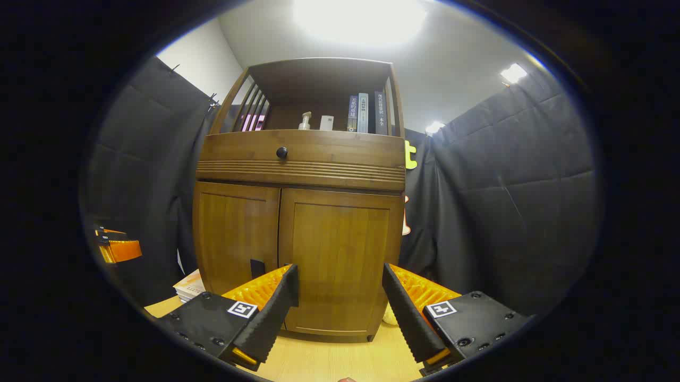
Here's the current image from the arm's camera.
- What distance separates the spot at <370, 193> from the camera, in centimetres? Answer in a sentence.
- The estimated depth of the spot at <370, 193> from the camera is 35.7 cm.
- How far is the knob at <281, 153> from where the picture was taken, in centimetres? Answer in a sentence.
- Looking through the camera, the knob at <281, 153> is about 33.5 cm away.
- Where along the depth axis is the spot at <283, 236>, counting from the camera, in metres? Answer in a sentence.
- The spot at <283, 236> is at a depth of 0.340 m.
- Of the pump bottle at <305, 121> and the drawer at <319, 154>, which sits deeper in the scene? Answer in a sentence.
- Of the pump bottle at <305, 121> and the drawer at <319, 154>, the one farther from the camera is the pump bottle.
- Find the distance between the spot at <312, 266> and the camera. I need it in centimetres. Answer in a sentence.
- In this image, the depth of the spot at <312, 266> is roughly 33.8 cm.
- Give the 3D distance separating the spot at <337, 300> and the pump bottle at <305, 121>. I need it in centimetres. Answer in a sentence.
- The 3D distance between the spot at <337, 300> and the pump bottle at <305, 121> comes to 66.8 cm.
